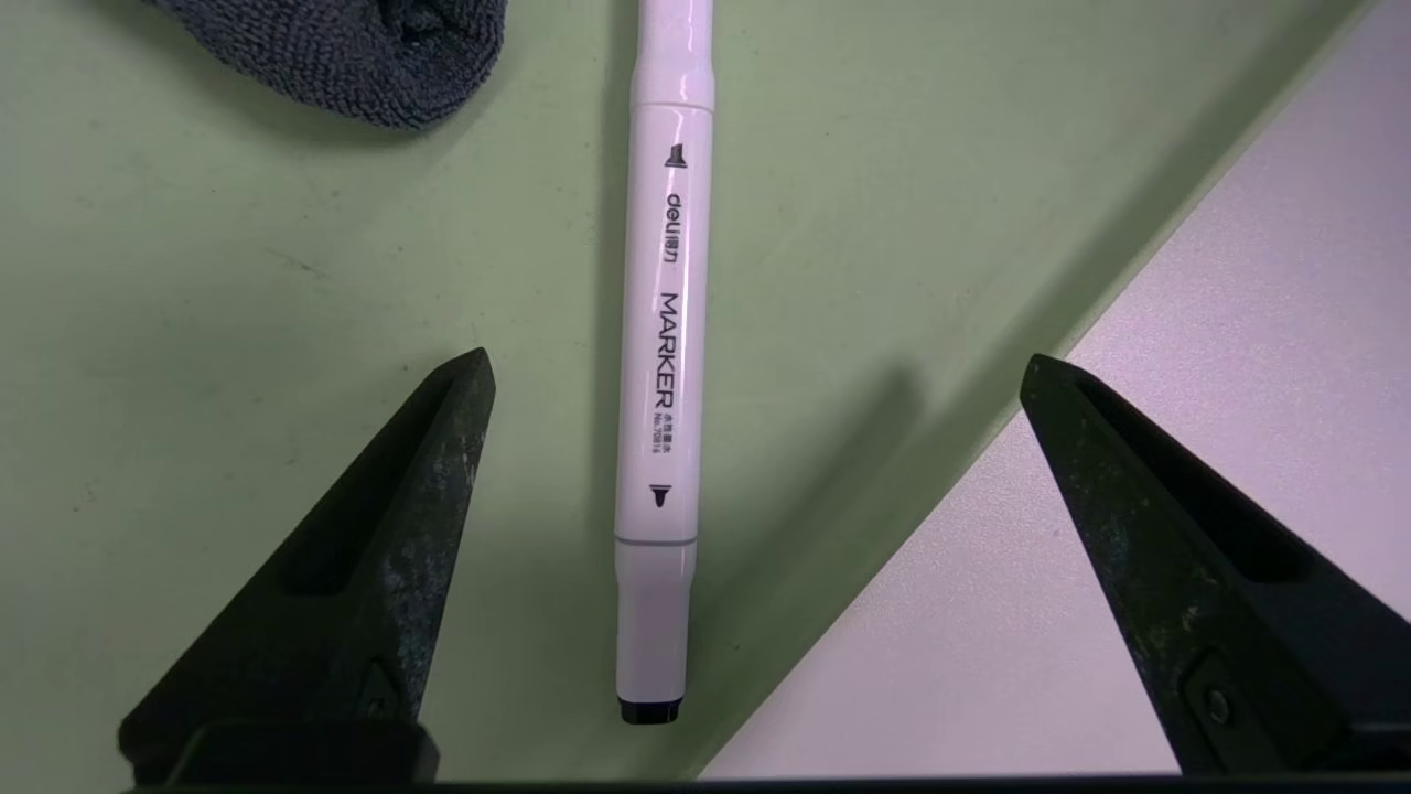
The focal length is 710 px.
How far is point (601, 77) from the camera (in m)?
0.140
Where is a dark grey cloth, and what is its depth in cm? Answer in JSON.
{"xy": [384, 62], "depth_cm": 11.2}
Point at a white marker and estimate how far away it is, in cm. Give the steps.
Location: (674, 78)
Endpoints: (623, 360), (703, 363)
Size in pixels = sqrt((703 - 623)^2 + (363 - 360)^2) = 80 px
Real size: about 1.5 cm
Distance = focal length * real size / size in pixels = 710 * 1.5 / 80 = 13.3 cm
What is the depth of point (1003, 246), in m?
0.151
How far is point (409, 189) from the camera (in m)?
0.139
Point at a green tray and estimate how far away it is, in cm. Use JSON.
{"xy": [267, 251], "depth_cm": 13.7}
